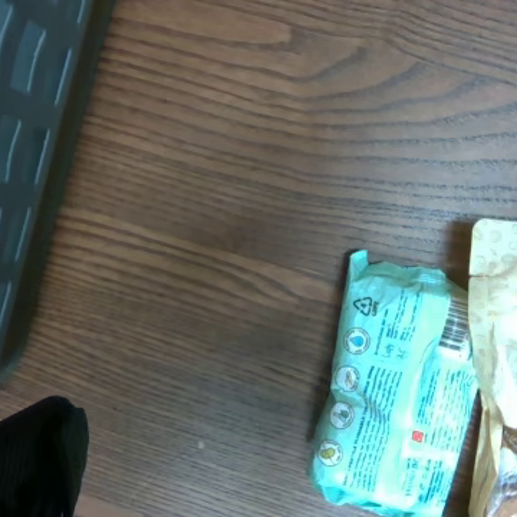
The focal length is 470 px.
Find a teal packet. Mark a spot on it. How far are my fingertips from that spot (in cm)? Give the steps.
Where the fingertips would meet: at (301, 424), depth ≈ 9.5 cm
Teal packet: at (395, 418), depth ≈ 22.6 cm
Forward = object depth - fingertip depth = 22.6 - 9.5 = 13.1 cm
Right of the fingertips ≈ 4.4 cm
Down from the fingertips ≈ 4.3 cm
Distance = √(forward² + right² + down²) = √(13.1² + 4.4² + 4.3²) = 14.5 cm
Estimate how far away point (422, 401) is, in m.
0.227
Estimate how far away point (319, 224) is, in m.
0.248
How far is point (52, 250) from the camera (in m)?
0.259
